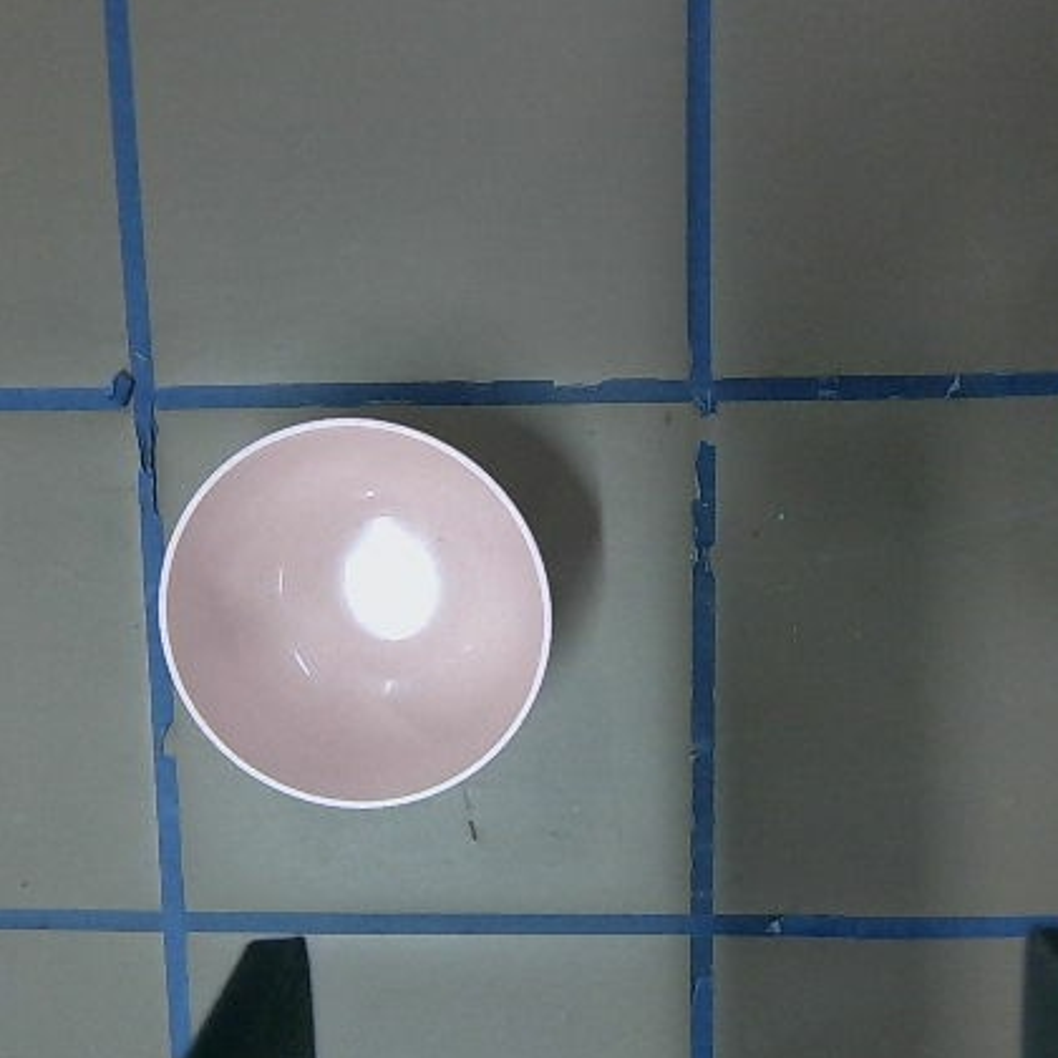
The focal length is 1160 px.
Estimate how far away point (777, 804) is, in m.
0.513
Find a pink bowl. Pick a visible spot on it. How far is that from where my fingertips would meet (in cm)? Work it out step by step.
Where the fingertips would meet: at (658, 963), depth ≈ 16.0 cm
Pink bowl: at (353, 613), depth ≈ 50.0 cm
Forward = object depth − fingertip depth = 50.0 − 16.0 = 34.0 cm
Right of the fingertips ≈ -10.6 cm
Down from the fingertips ≈ -2.7 cm
Total distance = √(forward² + right² + down²) = √(34.0² + (-10.6)² + (-2.7)²) = 35.7 cm
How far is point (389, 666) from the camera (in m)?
0.502
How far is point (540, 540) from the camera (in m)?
0.500
